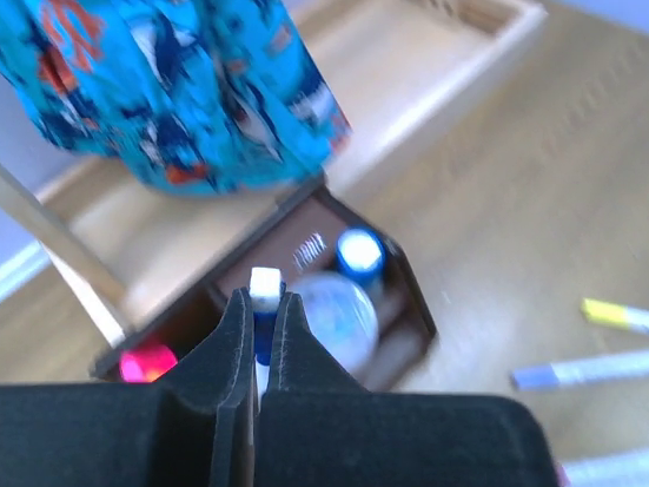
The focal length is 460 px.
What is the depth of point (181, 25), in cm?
24.4
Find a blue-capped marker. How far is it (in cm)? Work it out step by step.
Pixel: (361, 252)
Edges: (361, 229), (361, 285)
Apparent size = 285 - 229 = 56 px
True size ≈ 3.5 cm
Depth = focal length * true size / apparent size = 460 * 3.5 / 56 = 28.8 cm
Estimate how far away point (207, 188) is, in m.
0.448
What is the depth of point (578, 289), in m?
0.401
